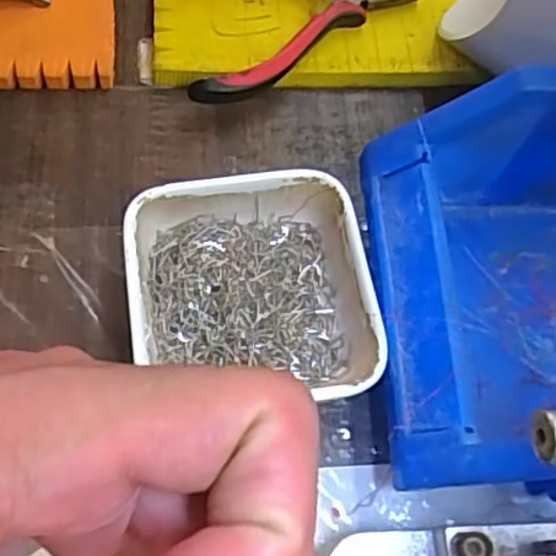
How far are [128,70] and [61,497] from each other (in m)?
0.24

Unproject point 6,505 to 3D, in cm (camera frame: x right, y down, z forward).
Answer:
(-3.6, 3.0, 9.8)

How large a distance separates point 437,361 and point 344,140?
113 mm

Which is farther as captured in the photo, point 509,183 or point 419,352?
point 509,183

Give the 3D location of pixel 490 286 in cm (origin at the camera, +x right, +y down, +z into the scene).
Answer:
(8.0, 0.2, 28.0)

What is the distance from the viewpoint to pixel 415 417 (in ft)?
0.75

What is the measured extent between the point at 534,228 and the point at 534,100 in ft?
0.26

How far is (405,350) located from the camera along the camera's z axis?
0.24 m

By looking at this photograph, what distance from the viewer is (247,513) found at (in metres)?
0.10

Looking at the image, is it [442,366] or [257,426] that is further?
[442,366]

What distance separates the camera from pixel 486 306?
27.6 cm

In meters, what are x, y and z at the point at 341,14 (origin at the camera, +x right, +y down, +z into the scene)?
(0.027, -0.113, 0.302)

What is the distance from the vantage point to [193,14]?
0.30 metres

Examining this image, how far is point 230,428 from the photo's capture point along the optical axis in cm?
10.6

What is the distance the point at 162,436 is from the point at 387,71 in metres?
0.24

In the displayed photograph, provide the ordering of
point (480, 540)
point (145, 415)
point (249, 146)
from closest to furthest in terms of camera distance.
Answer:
point (145, 415) → point (480, 540) → point (249, 146)

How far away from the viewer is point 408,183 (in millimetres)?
251

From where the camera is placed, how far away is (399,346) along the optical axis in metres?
0.24

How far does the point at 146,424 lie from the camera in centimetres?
10.4

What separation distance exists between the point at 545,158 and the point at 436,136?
0.05m

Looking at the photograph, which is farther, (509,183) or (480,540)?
(509,183)

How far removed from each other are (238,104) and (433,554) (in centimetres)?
18.2

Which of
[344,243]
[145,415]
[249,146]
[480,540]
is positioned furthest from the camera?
[249,146]
